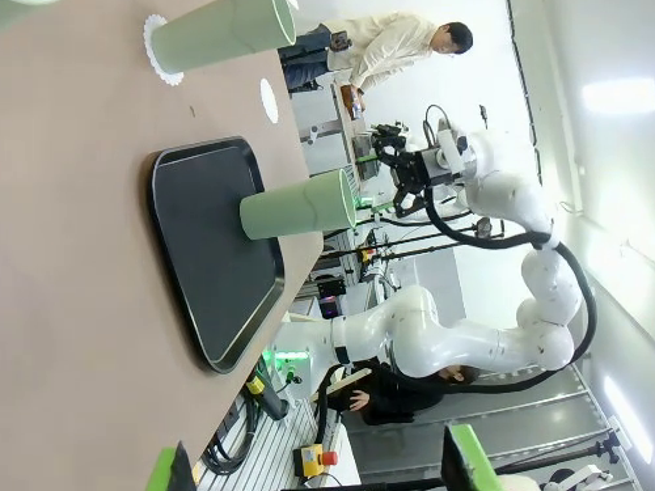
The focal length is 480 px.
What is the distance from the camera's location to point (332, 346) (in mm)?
1069

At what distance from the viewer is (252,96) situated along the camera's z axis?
844 mm

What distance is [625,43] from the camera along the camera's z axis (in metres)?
2.45

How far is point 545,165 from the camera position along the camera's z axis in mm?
3842

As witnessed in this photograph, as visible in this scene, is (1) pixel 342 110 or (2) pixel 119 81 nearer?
(2) pixel 119 81

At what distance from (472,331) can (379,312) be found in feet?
0.73

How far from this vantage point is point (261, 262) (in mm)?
733

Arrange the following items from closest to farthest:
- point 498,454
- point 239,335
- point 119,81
1. point 119,81
2. point 239,335
3. point 498,454

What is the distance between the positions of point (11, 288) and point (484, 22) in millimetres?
3649

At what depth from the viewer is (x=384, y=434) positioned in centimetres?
400.9

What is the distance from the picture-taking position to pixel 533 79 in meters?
3.54

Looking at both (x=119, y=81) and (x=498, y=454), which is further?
(x=498, y=454)

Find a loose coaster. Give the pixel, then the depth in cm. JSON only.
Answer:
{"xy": [270, 100], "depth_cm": 96.1}

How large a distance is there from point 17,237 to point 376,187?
2724 mm

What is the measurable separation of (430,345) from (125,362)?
0.73 metres

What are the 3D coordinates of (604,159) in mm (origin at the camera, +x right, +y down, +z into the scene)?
(2097, -681, 3147)

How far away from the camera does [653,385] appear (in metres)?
2.71

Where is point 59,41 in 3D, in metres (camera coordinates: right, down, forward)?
(-0.232, -0.182, 0.342)
